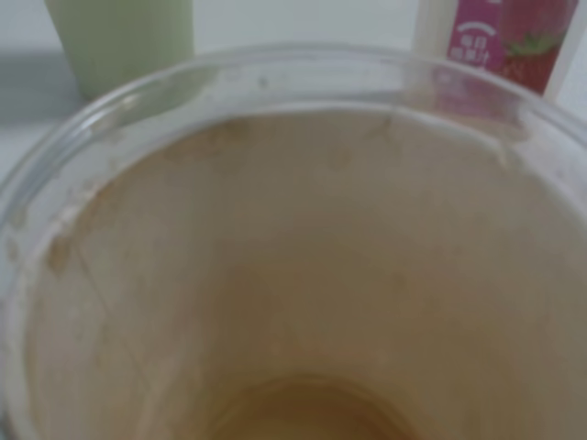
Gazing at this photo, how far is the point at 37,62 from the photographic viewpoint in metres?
0.223

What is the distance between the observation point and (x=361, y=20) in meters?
0.274
